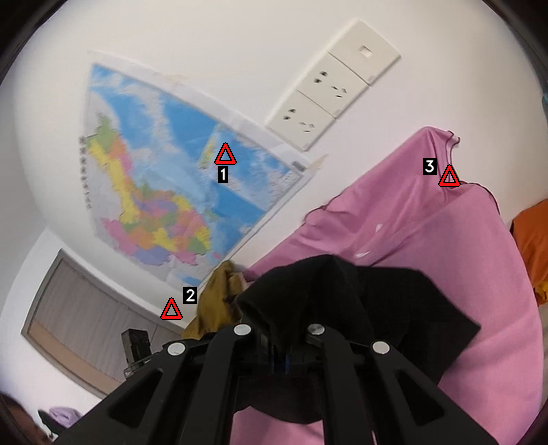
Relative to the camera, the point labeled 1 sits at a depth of 41.0 centimetres.
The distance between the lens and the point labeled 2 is 136.9 centimetres.
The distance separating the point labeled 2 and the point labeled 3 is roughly 167.6 centimetres.
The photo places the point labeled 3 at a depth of 27.2 centimetres.
